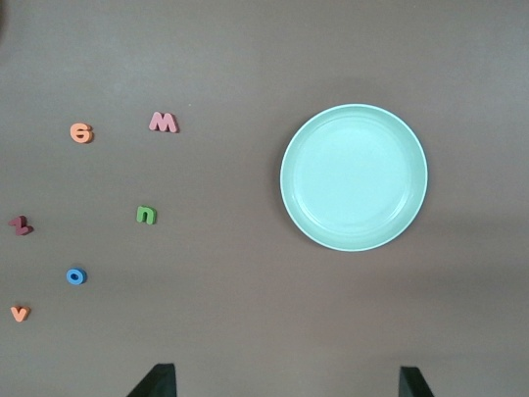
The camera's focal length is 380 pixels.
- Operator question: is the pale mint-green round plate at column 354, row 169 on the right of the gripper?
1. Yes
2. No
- 1.
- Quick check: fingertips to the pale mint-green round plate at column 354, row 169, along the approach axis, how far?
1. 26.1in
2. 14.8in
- 2.
